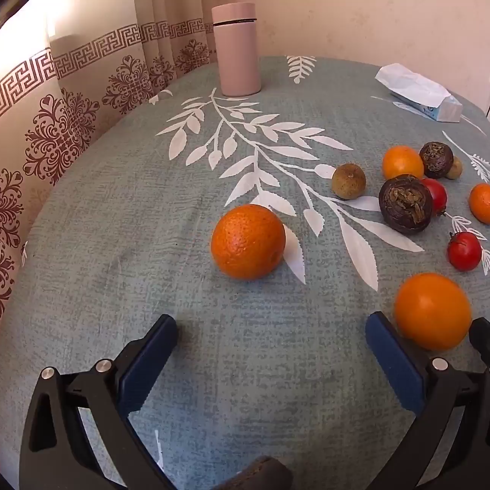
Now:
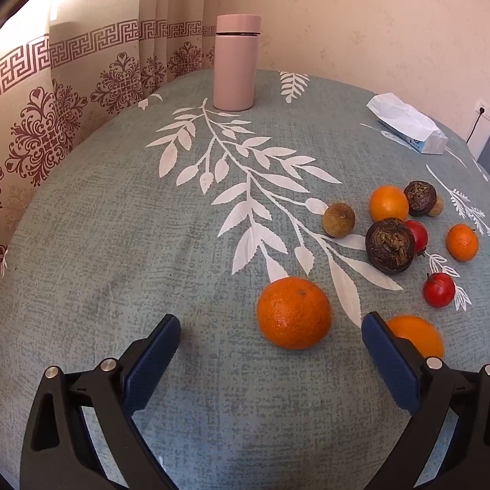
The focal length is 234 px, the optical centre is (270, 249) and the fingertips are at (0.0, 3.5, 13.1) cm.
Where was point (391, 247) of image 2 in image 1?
[406, 203]
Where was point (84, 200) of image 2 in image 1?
[98, 188]
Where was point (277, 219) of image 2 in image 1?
[285, 185]
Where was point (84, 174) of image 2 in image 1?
[97, 165]
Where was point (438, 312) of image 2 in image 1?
[465, 277]
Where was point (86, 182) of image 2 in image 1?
[99, 172]
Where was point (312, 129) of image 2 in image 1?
[321, 104]
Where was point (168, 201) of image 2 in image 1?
[177, 180]
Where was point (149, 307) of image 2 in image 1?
[154, 276]
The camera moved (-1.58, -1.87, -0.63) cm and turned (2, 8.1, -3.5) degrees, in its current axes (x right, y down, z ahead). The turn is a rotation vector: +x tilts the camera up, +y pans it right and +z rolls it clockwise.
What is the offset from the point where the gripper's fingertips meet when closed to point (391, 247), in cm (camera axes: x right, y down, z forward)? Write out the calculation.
In image 1: (406, 203)
Lens distortion: too large to triangulate
Depth ≈ 15.0 cm
Right of the camera ≈ 8.6 cm
Down from the camera ≈ -0.2 cm
From the fingertips = (right, down, depth) − fingertips = (8.6, -0.2, 15.0) − (0.0, 3.5, 13.1) = (8.6, -3.7, 1.9) cm
Between the fingers? no
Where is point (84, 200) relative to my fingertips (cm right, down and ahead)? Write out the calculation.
In image 1: (98, 188)
Lens distortion: too large to triangulate
Depth ≈ 15.1 cm
Right of the camera ≈ -16.1 cm
Down from the camera ≈ -4.3 cm
From the fingertips = (right, down, depth) − fingertips = (-16.1, -4.3, 15.1) − (0.0, 3.5, 13.1) = (-16.1, -7.8, 2.0) cm
Between the fingers? no
